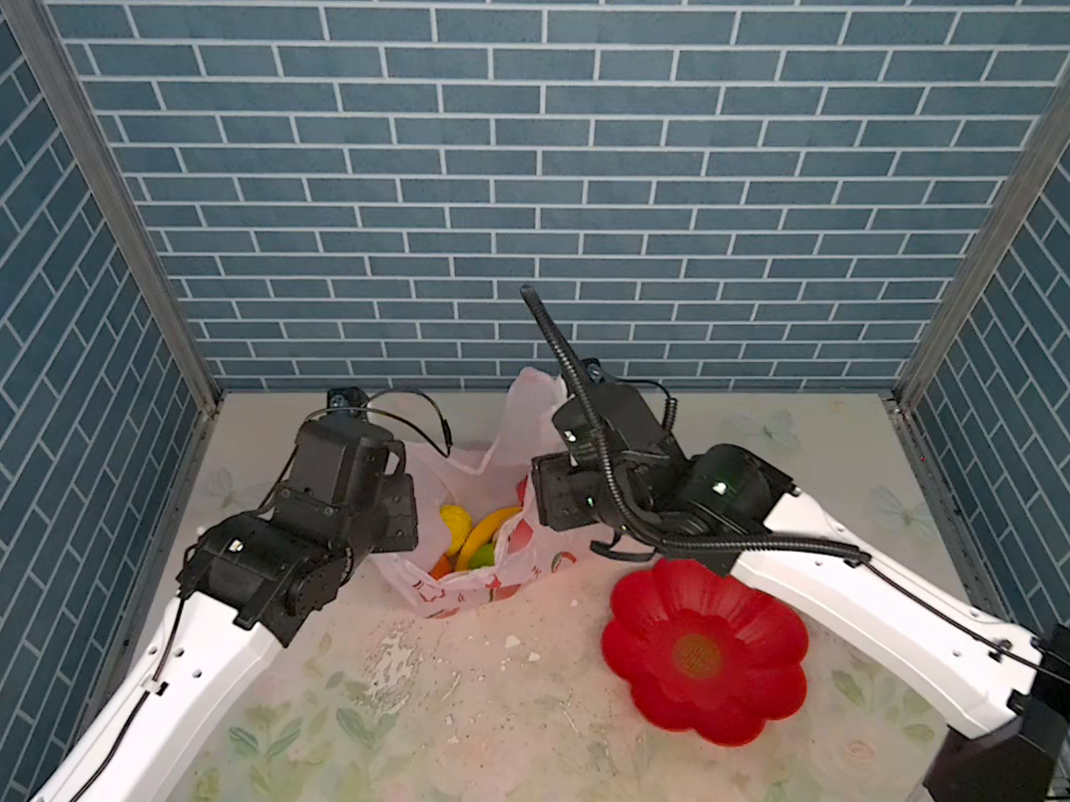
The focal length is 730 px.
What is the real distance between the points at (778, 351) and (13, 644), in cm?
111.8
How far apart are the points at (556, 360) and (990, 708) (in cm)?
33.8
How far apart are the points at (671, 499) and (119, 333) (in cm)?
86.8
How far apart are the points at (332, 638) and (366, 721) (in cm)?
12.2
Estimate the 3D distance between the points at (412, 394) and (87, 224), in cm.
61.2
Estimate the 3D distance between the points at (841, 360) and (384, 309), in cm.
75.8
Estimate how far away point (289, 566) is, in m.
0.472
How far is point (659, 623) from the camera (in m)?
0.968
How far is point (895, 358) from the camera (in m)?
1.230
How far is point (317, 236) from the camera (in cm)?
104.5
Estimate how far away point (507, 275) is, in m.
1.092
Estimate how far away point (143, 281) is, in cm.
106.8
